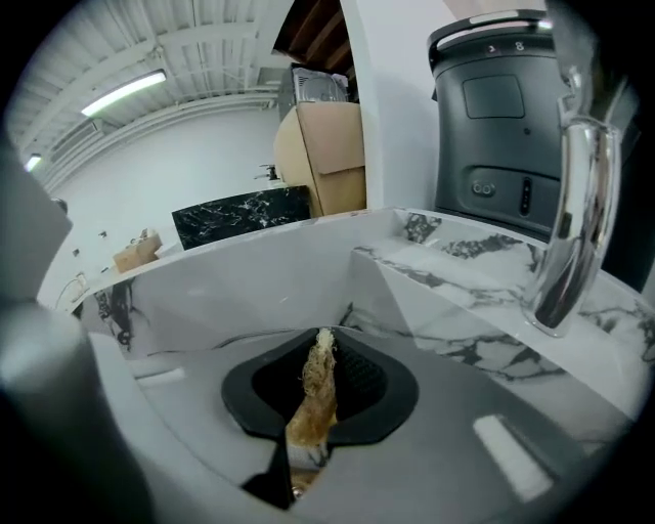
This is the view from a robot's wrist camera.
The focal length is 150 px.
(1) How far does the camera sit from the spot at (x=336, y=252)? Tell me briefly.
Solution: From the viewpoint of this photo, the spot at (x=336, y=252) is 18.3 centimetres away.
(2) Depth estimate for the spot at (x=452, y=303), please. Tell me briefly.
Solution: The spot at (x=452, y=303) lies at roughly 9.3 centimetres from the camera.
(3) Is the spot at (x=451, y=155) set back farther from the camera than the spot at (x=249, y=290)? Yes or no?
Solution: Yes.
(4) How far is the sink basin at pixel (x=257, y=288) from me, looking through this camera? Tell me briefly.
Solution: The sink basin at pixel (x=257, y=288) has a depth from the camera of 14.8 centimetres.
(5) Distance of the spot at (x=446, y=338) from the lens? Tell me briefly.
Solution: The camera is separated from the spot at (x=446, y=338) by 10.1 centimetres.
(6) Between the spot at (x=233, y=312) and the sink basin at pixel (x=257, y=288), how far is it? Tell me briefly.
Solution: distance from the sink basin at pixel (x=257, y=288) to the spot at (x=233, y=312) is roughly 3.9 centimetres
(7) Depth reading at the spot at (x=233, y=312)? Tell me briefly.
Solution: The distance from the camera to the spot at (x=233, y=312) is 14.3 centimetres.
